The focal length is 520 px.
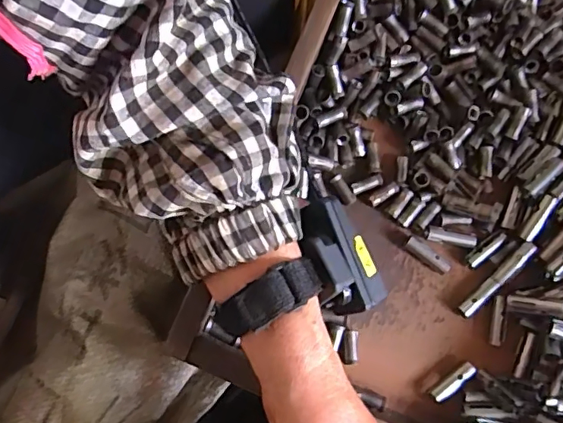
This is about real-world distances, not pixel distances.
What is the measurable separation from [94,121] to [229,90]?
7.2 centimetres

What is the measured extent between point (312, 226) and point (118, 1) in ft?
0.519

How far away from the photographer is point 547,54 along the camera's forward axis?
16.21 inches

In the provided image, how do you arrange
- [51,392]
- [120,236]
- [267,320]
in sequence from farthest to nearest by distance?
[120,236] > [51,392] > [267,320]

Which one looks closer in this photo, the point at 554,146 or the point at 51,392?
the point at 51,392

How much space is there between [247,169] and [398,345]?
202 millimetres

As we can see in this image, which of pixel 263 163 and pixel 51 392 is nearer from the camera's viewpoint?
pixel 263 163

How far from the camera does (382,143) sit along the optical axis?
43.2cm

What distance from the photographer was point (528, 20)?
0.408 metres

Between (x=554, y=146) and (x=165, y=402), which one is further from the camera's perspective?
(x=554, y=146)

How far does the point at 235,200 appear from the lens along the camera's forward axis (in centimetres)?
27.2

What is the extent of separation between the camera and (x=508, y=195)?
41.6cm

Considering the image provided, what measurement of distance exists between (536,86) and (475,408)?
24.5 cm

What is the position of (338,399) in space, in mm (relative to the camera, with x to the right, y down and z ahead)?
(29, 95, 266)

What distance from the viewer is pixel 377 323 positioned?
39.8 cm

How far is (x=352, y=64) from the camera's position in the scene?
41.5cm

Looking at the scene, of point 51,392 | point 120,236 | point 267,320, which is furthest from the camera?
point 120,236

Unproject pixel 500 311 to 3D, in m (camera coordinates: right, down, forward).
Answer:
(0.162, 0.075, 0.395)

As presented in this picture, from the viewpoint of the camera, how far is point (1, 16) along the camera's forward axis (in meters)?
0.232

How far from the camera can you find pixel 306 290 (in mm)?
277

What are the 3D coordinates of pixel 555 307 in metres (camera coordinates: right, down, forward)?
(0.193, 0.069, 0.378)

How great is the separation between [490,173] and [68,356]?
0.342 metres

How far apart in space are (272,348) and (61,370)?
6.84 inches
